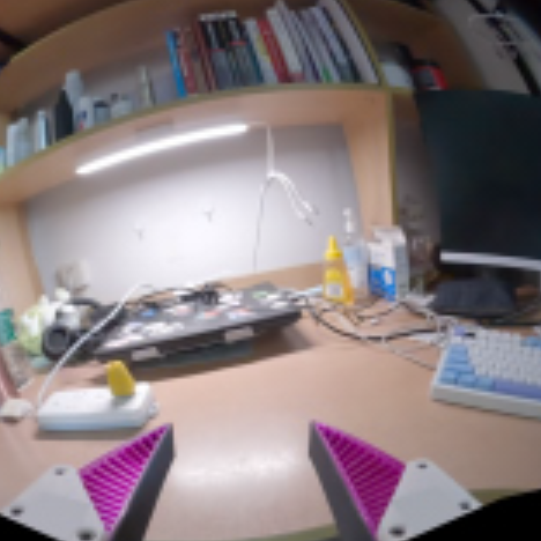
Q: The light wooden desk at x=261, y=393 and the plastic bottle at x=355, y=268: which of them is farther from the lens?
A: the plastic bottle
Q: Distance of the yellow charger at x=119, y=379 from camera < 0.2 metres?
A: no
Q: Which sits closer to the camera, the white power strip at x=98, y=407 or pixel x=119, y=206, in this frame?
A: the white power strip at x=98, y=407
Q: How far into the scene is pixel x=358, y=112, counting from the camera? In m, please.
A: around 0.63 metres
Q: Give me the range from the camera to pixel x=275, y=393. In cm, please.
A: around 36 centimetres
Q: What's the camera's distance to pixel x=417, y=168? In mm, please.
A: around 912 millimetres
